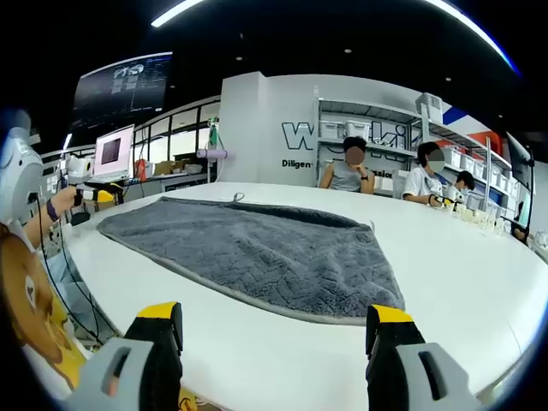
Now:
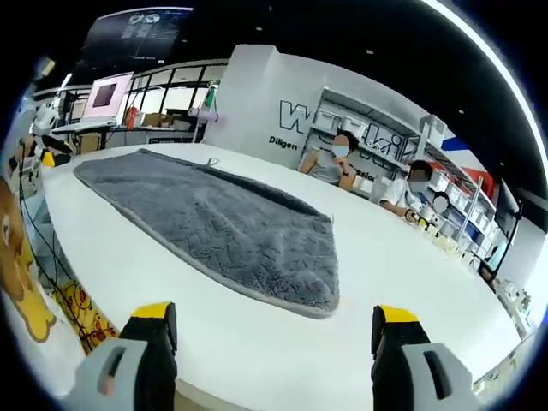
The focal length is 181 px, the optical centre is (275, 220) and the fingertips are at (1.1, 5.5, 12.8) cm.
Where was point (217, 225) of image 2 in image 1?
[267, 259]
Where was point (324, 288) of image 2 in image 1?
[389, 295]
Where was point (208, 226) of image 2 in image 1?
[258, 261]
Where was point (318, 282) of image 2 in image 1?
[382, 291]
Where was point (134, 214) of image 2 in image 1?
[175, 263]
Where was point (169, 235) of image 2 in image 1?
[219, 279]
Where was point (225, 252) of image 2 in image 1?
[284, 284]
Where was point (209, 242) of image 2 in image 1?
[263, 278]
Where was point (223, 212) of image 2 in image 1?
[267, 245]
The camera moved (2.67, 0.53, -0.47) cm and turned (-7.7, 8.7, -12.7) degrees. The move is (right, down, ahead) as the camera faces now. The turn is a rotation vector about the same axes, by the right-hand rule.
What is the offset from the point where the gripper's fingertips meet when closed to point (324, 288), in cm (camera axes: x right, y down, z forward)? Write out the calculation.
Match in image 1: (389, 295)
Lens distortion: too large to triangulate
Estimated depth ≈ 19.8 cm
Right of the camera ≈ 5.7 cm
Down from the camera ≈ 8.0 cm
Offset = (right, down, depth) − fingertips = (5.7, 8.0, 19.8) − (1.1, 5.5, 12.8) = (4.6, 2.5, 7.0) cm
Between the fingers? no
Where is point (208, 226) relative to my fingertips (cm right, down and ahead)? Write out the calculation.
Match in image 1: (258, 261)
Lens distortion: too large to triangulate
Estimated depth ≈ 24.7 cm
Right of the camera ≈ -9.6 cm
Down from the camera ≈ 0.8 cm
Offset = (right, down, depth) − fingertips = (-9.6, 0.8, 24.7) − (1.1, 5.5, 12.8) = (-10.7, -4.7, 11.9) cm
Between the fingers? no
